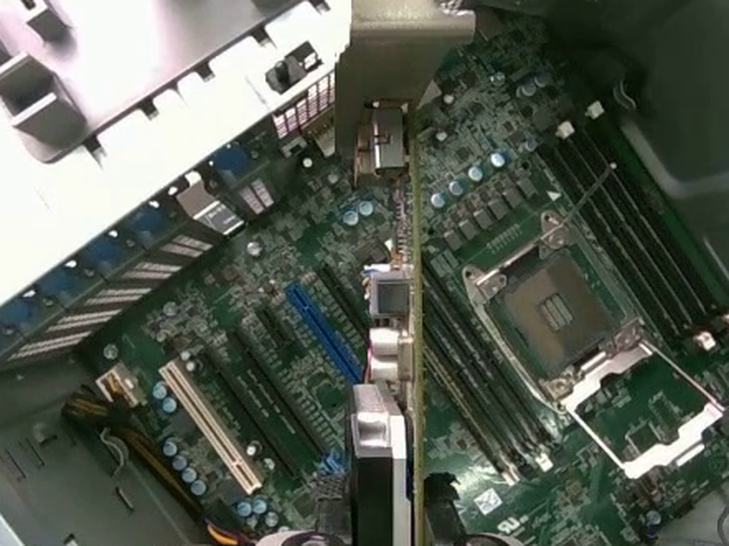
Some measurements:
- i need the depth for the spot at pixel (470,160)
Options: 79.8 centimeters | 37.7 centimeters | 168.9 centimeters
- 37.7 centimeters
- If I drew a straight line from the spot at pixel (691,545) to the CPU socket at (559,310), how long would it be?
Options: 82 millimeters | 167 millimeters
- 167 millimeters
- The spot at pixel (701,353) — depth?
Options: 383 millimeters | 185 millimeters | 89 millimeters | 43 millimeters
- 383 millimeters
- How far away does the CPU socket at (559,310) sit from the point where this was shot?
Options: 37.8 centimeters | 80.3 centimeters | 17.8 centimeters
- 37.8 centimeters
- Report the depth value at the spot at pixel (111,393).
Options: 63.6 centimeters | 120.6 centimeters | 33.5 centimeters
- 33.5 centimeters
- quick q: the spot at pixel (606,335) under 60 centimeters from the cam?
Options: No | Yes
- Yes
